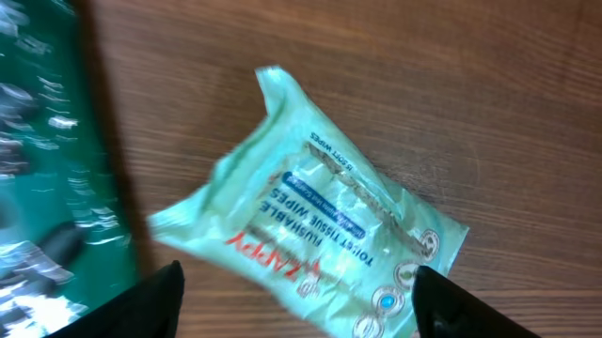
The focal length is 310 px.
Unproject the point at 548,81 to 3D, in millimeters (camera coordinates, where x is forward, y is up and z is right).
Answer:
(178, 51, 148)

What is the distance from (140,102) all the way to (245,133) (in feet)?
0.14

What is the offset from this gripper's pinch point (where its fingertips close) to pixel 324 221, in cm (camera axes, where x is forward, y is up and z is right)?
(2.4, 1.4, 1.1)

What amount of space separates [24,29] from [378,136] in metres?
0.14

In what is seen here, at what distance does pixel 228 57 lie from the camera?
0.426 feet

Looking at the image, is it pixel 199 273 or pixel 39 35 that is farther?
pixel 199 273

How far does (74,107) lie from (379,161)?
13.1 cm

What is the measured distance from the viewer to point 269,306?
5.77 inches

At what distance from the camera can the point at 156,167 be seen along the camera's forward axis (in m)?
0.13

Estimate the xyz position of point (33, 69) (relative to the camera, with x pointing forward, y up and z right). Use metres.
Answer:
(0.102, 0.033, -0.089)

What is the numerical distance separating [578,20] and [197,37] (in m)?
0.22

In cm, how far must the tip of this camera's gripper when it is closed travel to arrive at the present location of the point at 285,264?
2.6

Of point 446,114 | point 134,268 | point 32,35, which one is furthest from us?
point 446,114

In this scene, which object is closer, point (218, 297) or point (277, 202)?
point (277, 202)

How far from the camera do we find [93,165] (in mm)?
115

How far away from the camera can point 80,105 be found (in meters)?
0.11

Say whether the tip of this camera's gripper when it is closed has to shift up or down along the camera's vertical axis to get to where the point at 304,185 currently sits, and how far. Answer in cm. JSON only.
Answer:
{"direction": "up", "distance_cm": 2.8}

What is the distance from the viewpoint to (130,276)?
125 millimetres

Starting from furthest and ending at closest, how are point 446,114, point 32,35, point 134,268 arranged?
point 446,114 > point 134,268 > point 32,35

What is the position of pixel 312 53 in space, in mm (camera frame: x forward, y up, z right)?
(139, 52, 7)

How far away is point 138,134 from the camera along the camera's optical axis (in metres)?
0.12

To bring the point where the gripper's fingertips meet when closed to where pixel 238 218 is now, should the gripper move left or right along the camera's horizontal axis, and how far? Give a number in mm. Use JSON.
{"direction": "left", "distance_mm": 22}

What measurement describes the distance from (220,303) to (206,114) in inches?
3.40

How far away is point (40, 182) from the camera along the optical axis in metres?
0.10

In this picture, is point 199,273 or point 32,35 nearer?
point 32,35

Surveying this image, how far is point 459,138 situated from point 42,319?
20.2cm

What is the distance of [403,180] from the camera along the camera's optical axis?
0.521 feet
